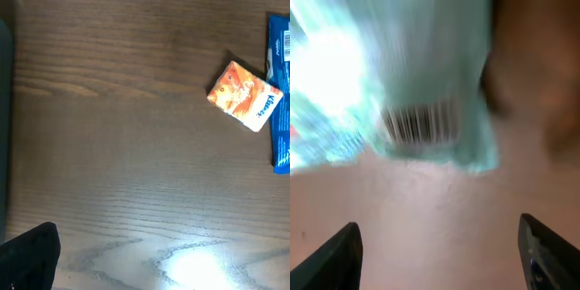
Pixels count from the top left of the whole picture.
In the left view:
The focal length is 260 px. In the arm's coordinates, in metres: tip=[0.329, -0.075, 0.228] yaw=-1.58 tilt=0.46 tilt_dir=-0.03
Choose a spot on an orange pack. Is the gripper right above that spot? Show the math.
Orange pack: at (244, 95)
Spot straight below the gripper: (178, 173)
Error right in the image ≈ 0.074 m
Error up in the image ≈ 0.094 m
Image right, in the arm's axes = (cos(yaw), sin(yaw)) = (cos(-1.58), sin(-1.58)) = (-0.009, -1.000)
Image up, in the arm's axes = (-sin(yaw), cos(yaw)) = (1.000, -0.009)
Move = error right × image right + error up × image up = 0.074 × (-0.009, -1.000) + 0.094 × (1.000, -0.009) = (0.093, -0.075) m
Goal = tip + move = (0.329, -0.075) + (0.093, -0.075) = (0.422, -0.150) m
Distance to move = √(0.093² + (-0.075)²) = 0.119 m
Lined up (within 0.02 m)? 0.119 ≥ 0.02, so no
